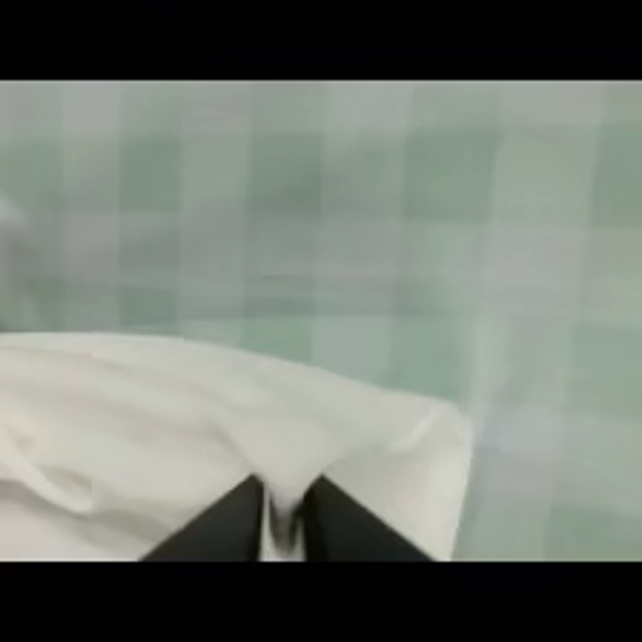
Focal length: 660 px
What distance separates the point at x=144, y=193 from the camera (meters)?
0.368 meters

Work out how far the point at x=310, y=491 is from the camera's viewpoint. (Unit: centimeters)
17.5 centimeters

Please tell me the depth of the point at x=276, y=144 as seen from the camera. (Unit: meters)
0.333 meters

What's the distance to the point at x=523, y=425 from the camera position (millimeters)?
302 millimeters

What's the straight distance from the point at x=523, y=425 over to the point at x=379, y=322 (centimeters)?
8.2 centimeters

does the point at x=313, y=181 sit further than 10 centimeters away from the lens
yes

